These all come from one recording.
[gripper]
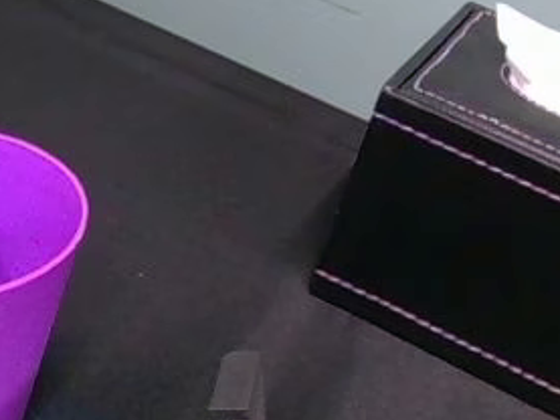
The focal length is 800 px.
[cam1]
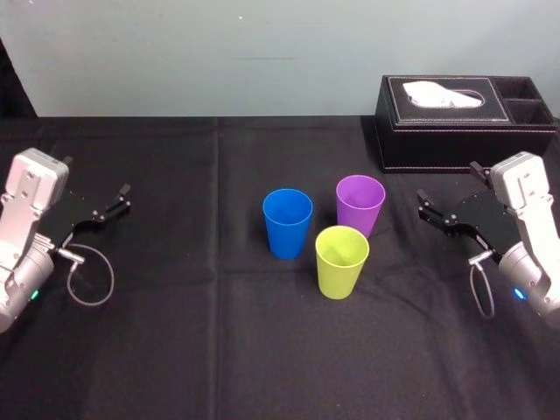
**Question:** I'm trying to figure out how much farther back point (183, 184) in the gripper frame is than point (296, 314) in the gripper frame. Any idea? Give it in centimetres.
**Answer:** 4.7 centimetres

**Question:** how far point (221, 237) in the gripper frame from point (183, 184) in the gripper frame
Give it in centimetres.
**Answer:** 3.6 centimetres

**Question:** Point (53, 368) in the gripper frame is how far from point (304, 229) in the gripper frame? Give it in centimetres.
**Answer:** 12.5 centimetres

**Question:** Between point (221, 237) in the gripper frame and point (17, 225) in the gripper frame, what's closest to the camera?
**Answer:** point (17, 225) in the gripper frame

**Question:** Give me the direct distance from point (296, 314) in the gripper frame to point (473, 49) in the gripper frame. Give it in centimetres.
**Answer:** 12.7 centimetres

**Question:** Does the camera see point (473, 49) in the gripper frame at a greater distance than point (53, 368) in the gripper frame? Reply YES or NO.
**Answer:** YES

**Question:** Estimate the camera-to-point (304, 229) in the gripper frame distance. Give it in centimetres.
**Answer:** 35.1 centimetres

